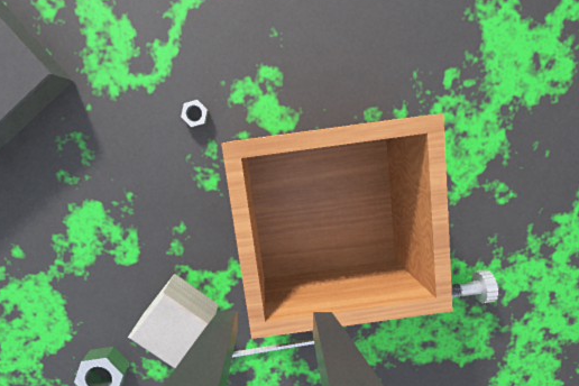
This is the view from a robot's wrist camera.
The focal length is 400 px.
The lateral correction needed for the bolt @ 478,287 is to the right.
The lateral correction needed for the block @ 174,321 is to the left.
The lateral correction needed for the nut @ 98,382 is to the left.
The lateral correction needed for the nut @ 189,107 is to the left.
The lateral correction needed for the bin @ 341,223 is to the right.
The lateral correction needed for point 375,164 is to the right.
